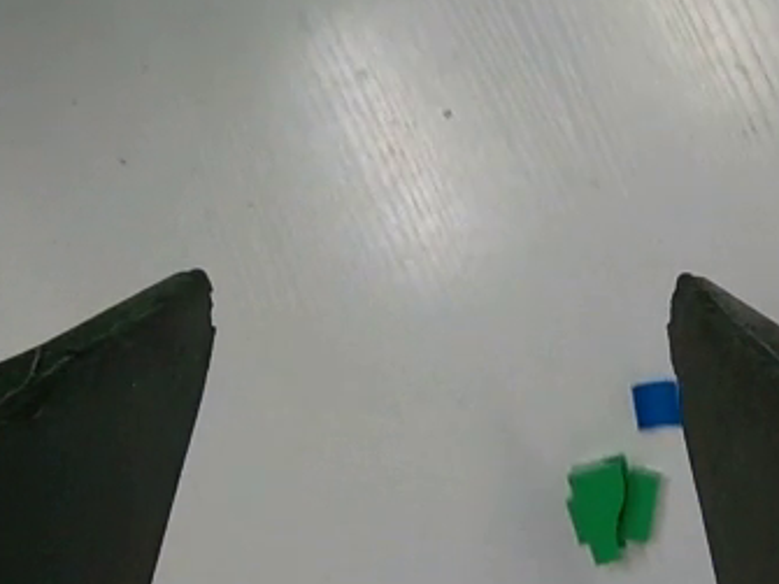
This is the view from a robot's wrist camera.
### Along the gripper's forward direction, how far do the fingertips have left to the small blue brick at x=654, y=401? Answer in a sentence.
Looking down the gripper's axis, the fingertips are behind the small blue brick at x=654, y=401 by 6.6 centimeters.

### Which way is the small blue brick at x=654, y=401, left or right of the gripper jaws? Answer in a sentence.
Relative to the gripper, the small blue brick at x=654, y=401 is on the right.

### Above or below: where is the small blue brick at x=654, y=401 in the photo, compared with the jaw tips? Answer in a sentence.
In the photo, the small blue brick at x=654, y=401 is below the jaw tips.

